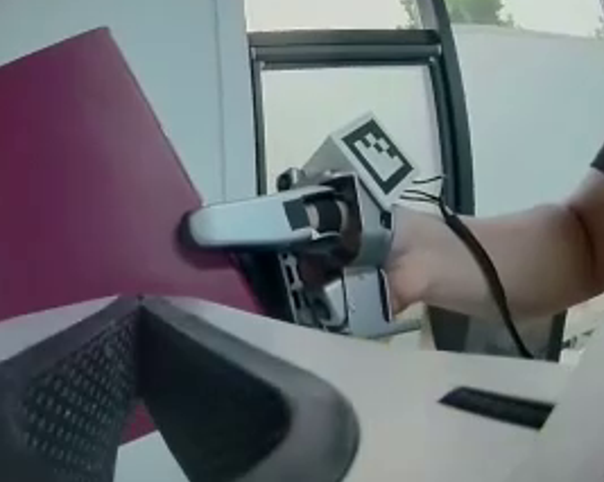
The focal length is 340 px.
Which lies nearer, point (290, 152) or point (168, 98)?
point (168, 98)

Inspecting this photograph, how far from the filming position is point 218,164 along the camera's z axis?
1045 millimetres

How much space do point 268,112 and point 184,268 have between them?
4.148 feet

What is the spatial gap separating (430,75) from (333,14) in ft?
1.690

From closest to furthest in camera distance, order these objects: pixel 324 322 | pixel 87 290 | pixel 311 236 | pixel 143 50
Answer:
pixel 87 290, pixel 311 236, pixel 324 322, pixel 143 50

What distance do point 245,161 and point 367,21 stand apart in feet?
3.123

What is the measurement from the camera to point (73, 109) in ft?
0.560

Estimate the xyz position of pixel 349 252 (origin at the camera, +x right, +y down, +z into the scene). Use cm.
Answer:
(3.1, 0.8, 25.0)

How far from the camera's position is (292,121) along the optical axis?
138.3 cm

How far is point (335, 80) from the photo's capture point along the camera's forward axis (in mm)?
1407

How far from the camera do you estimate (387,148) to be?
0.278m

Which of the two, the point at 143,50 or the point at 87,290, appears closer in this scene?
the point at 87,290

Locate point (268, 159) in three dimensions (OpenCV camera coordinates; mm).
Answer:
(-124, -319, 1380)

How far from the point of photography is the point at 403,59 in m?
1.467

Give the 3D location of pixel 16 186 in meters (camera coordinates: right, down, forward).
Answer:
(-0.163, -0.022, 0.153)

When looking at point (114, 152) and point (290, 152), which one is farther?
point (290, 152)

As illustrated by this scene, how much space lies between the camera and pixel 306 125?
1402 mm

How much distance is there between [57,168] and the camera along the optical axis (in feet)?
0.541

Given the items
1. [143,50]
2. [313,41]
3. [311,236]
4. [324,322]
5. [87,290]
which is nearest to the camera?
[87,290]

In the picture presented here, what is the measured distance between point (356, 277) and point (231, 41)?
1.005m

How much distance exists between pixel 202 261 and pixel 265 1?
1.491m

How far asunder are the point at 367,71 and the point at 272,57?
42.9 centimetres

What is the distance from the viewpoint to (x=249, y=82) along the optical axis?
102.4cm
